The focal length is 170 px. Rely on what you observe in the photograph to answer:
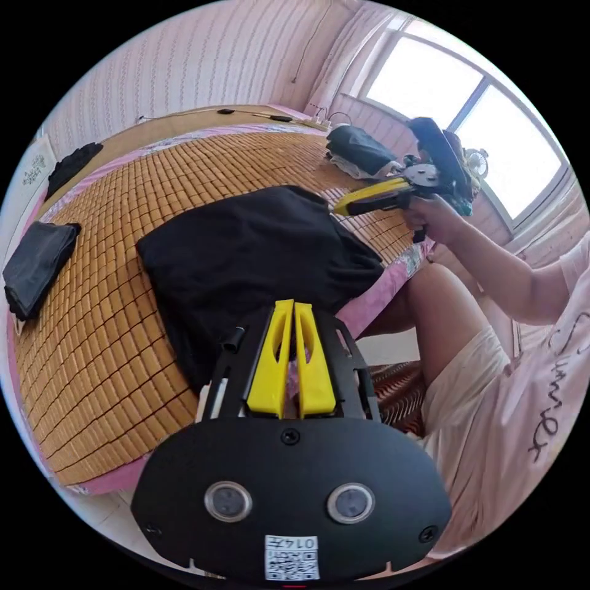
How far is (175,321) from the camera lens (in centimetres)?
23.2

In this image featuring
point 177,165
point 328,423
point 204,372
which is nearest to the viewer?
point 328,423

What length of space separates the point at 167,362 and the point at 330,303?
0.306m

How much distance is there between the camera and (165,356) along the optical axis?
0.216 m

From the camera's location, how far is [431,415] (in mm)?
278

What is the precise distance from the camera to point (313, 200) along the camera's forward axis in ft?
1.387

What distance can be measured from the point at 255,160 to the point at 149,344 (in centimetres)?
66.7

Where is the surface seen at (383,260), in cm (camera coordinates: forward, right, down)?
(44.7, 24.7, -11.5)

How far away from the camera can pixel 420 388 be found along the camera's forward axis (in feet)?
1.128

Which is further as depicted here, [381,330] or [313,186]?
[381,330]

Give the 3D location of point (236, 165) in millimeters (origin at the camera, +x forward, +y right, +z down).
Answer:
(466, -209, -468)

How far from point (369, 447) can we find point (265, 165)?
2.405 feet

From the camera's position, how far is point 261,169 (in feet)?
1.601

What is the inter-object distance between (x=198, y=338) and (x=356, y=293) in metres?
0.317

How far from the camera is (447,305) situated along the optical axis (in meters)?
0.371

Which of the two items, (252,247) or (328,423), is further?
(252,247)

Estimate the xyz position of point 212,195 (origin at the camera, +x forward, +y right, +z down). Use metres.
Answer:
(0.382, -0.225, -0.285)

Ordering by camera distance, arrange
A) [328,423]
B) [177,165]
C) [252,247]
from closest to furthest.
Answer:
[328,423] → [252,247] → [177,165]

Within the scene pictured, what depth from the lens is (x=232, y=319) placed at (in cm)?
26.6

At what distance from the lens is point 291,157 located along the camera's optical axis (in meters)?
0.586

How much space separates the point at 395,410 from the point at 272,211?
53.0 centimetres

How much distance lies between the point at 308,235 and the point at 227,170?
1.248 ft

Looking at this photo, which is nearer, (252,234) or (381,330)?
(252,234)
